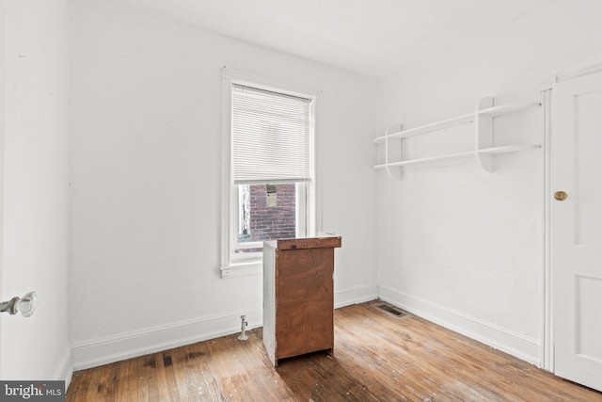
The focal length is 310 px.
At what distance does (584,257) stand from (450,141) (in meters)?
1.35

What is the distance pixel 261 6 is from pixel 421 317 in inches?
122

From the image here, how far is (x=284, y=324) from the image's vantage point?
222 centimetres

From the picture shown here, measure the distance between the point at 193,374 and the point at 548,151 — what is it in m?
2.89

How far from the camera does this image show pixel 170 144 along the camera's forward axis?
2475mm

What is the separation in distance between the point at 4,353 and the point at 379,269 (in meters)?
3.21

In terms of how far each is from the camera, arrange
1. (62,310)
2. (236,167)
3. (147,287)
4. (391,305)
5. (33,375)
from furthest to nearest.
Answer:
(391,305) > (236,167) > (147,287) > (62,310) > (33,375)

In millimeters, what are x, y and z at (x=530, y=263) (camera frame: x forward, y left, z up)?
(2301, -1701, -459)

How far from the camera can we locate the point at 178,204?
251 cm

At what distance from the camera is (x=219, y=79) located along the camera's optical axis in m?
2.68

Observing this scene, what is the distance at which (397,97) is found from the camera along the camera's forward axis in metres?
3.42

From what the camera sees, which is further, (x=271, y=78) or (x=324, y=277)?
(x=271, y=78)

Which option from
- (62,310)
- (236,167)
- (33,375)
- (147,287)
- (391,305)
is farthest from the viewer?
(391,305)

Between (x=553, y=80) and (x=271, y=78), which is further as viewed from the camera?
(x=271, y=78)

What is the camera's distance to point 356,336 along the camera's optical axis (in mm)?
2682

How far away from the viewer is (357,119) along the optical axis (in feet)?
11.5

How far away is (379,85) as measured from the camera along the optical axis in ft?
12.0

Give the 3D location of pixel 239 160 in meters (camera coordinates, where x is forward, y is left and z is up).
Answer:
(2.85, 0.56, 0.37)

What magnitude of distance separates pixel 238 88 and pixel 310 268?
1.74 m

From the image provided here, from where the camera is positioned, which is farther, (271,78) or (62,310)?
(271,78)

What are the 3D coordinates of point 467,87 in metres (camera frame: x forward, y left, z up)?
(2.72, -1.46, 1.00)

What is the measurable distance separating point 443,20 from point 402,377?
2651mm

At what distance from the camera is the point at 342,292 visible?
11.1 feet
